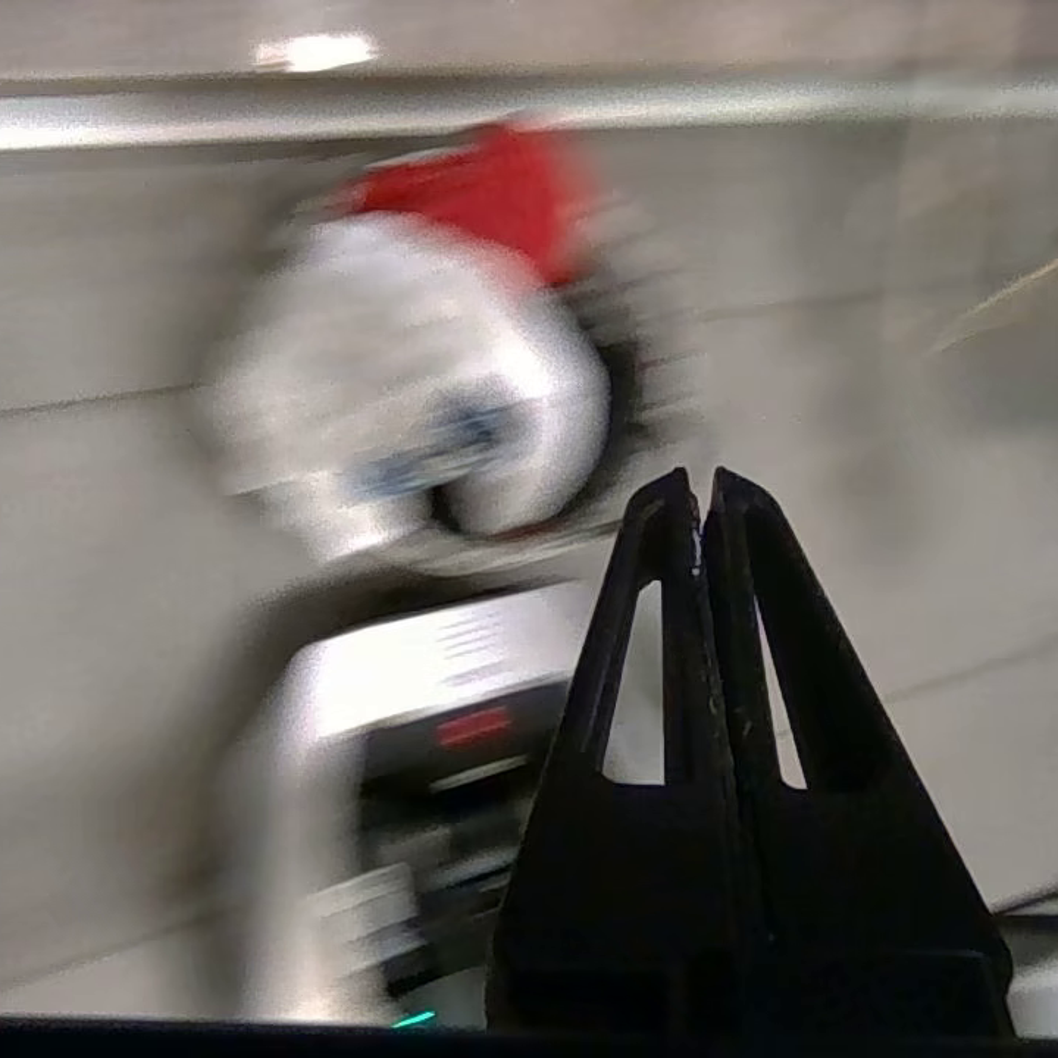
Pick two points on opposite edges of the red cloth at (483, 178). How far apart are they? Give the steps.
Actual span ≈ 9.7 cm
Opposite edges: (464, 231), (504, 124)
Apparent span = sqrt((504 - 464)^2 + (231 - 124)^2) = 114 px
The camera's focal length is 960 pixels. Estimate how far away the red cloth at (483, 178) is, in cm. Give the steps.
Depth = focal length * actual span / apparent span = 960 * 9.7 / 114 = 81.7 cm
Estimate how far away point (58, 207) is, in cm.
102.9
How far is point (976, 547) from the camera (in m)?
1.55
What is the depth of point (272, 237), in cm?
110.5
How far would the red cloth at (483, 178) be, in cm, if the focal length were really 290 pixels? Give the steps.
Depth = focal length * actual span / apparent span = 290 * 9.7 / 114 = 24.7 cm
